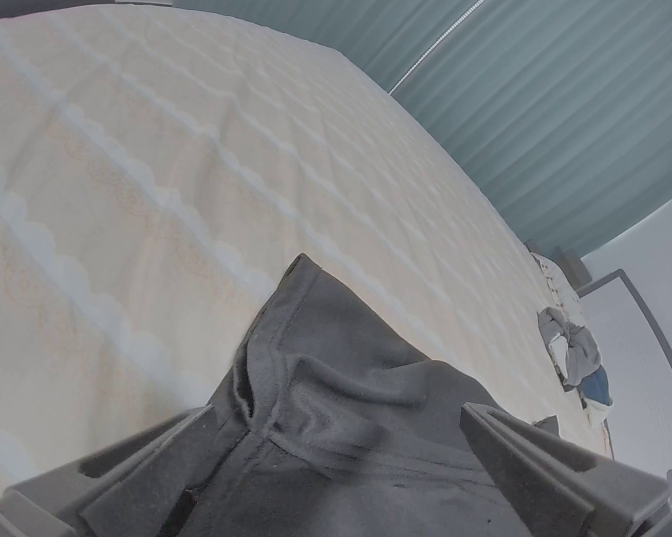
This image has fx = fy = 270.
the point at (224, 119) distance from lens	22.9 cm
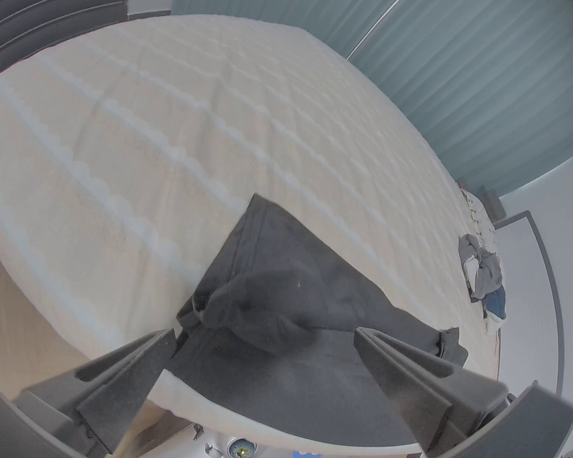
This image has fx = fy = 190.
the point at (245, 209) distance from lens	18.5 cm
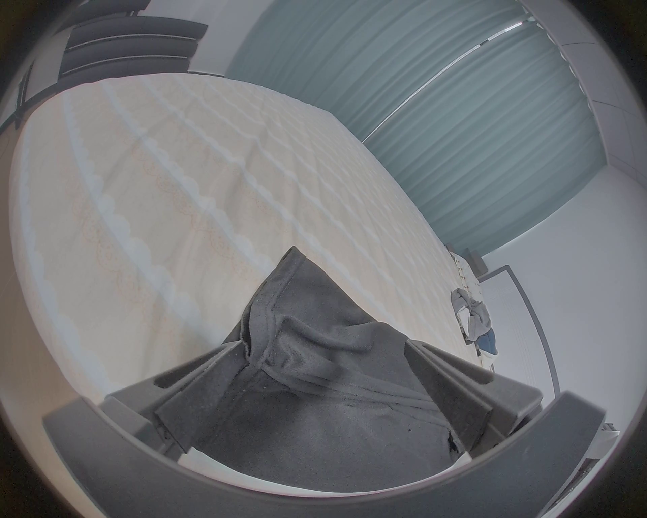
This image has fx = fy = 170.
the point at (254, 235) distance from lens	16.9 cm
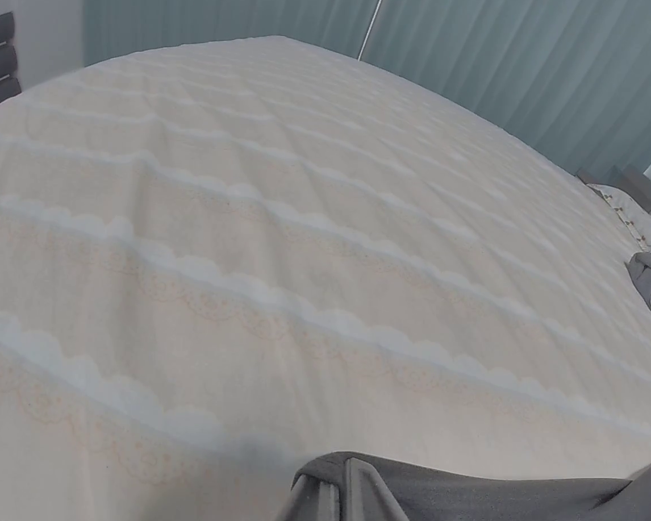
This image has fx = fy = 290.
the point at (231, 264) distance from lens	16.5 cm
